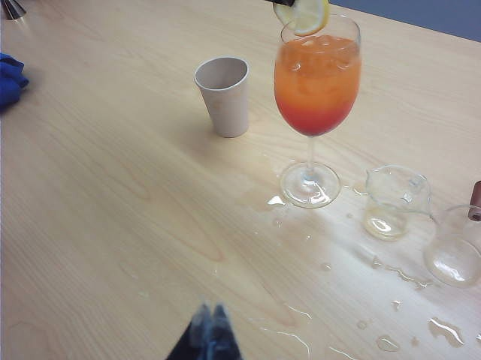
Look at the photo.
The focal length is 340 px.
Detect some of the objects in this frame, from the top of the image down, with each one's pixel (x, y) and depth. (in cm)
wine glass: [317, 75], 27.8 cm
blue cloth: [12, 81], 61.5 cm
beige paper cup: [222, 82], 49.5 cm
small glass pitcher: [395, 193], 41.3 cm
small glass pitcher: [454, 255], 35.3 cm

